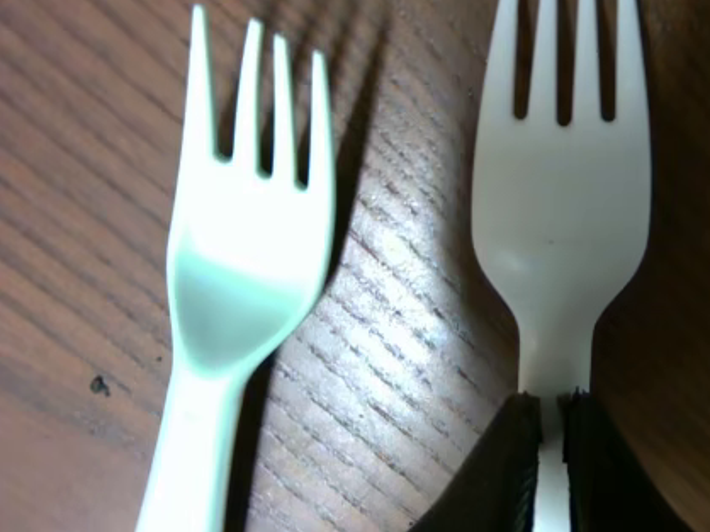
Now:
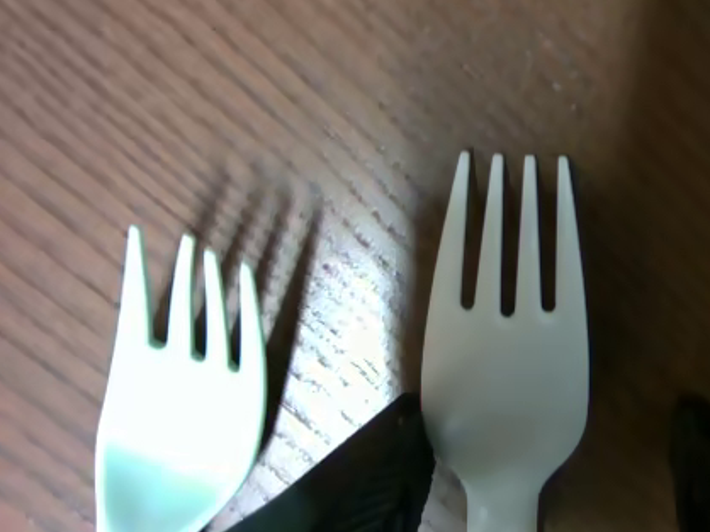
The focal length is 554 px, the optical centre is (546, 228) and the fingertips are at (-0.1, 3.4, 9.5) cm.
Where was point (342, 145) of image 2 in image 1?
out of view
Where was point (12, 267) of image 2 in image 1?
[72, 76]
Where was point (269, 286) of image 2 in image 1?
[335, 102]
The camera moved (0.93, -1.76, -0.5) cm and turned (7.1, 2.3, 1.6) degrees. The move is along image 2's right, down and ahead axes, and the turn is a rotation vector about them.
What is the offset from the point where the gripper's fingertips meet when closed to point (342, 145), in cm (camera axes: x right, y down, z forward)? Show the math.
Match in image 1: out of view, so can't triangulate
Depth by eye ≈ 8.8 cm
Right of the camera = (x − centre x) × depth ÷ focal length = (342 − 546) × 8.8 ÷ 554 = -3.2 cm
Down from the camera = (y − centre y) × depth ÷ focal length = (145 − 228) × 8.8 ÷ 554 = -1.3 cm
From the fingertips = (right, down, depth) − fingertips = (-3.2, -1.3, 8.8) − (-0.1, 3.4, 9.5) = (-3.1, -4.7, -0.7) cm
Is that point where the fingertips would close? no
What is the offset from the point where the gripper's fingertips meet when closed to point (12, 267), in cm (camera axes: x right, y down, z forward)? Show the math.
Match in image 1: (72, 76)
Lens distortion: small
With the camera's turn undone = (72, 76) rotated by (-7.1, -2.3, -1.6) degrees = (41, 157)
Parallax in y = 157 − 267 = -110 px
Pixels from centre = 157 − 228 = -71 px
Depth = (focal length × move down − pixels from centre × move ahead) ÷ parallax = (554 × (-1.76) − (-71) × (-0.5)) ÷ (-110) = (-975.04 − 35.5) ÷ (-110) = -1010.54 ÷ (-110) = 9.2 cm
Right of the camera ≈ -9.0 cm
Down from the camera ≈ 0.7 cm
From the fingertips = (right, down, depth) − fingertips = (-9.0, 0.7, 9.2) − (-0.1, 3.4, 9.5) = (-8.9, -2.7, -0.3) cm
Is that point where the fingertips would close? no
